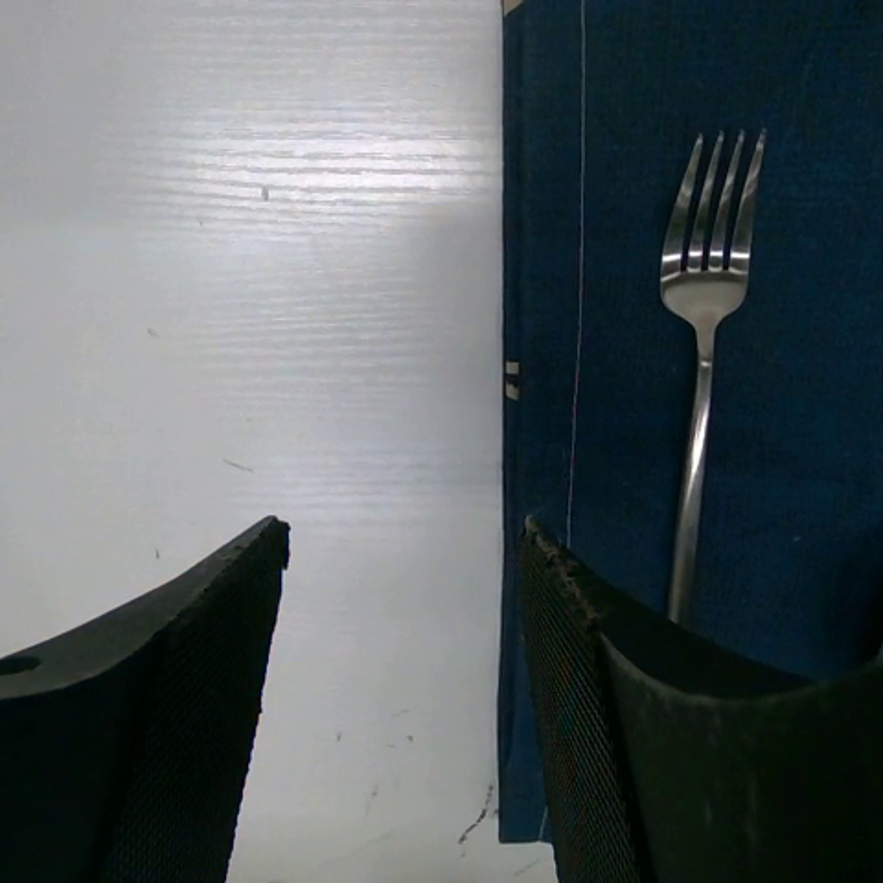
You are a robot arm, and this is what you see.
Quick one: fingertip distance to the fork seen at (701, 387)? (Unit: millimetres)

136 millimetres

